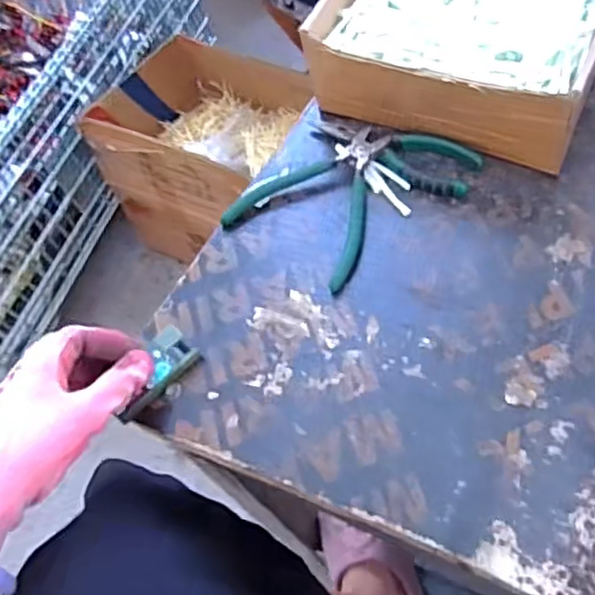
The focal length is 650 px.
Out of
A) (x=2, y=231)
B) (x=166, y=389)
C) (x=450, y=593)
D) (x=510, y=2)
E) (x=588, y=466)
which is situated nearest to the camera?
(x=588, y=466)

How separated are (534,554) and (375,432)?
12.3 centimetres

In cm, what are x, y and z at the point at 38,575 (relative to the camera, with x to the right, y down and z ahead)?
(-14.2, 15.8, 43.5)

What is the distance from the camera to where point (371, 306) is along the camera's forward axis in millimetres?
495

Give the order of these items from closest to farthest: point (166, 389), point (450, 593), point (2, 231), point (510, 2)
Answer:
point (166, 389) < point (510, 2) < point (450, 593) < point (2, 231)

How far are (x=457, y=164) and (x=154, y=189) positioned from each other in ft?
2.197

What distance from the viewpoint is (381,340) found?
479mm

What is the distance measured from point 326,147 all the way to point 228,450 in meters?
0.271

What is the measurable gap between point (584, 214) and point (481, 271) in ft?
0.336

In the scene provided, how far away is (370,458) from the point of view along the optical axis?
1.440 feet

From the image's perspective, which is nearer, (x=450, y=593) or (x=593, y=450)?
(x=593, y=450)

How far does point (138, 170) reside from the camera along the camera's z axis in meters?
1.076

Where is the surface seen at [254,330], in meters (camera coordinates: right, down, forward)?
(-0.026, 0.022, 0.504)

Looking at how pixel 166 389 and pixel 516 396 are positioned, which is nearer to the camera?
pixel 516 396

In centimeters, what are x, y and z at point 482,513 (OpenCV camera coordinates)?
(11.8, 13.2, 40.6)

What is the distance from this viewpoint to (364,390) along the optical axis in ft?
1.517

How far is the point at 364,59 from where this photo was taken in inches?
20.53

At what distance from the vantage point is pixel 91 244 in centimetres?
118.3

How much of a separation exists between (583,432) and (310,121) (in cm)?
35.7

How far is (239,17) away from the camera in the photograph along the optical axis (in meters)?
1.707

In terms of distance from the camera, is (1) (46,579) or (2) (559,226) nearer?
(1) (46,579)

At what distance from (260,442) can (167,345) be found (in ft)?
0.335

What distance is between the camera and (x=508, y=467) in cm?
41.7
